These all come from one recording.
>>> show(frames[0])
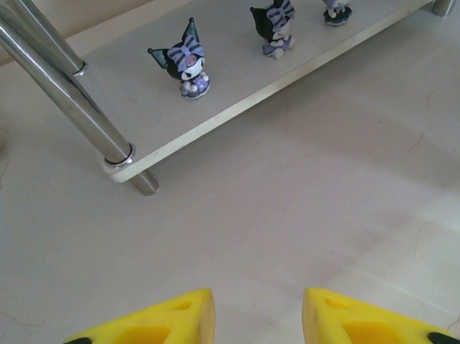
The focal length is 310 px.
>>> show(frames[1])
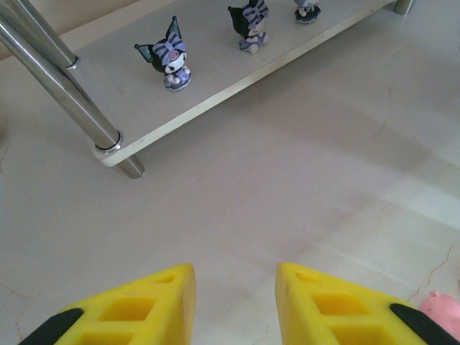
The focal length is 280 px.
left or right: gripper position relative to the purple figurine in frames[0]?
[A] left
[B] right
A
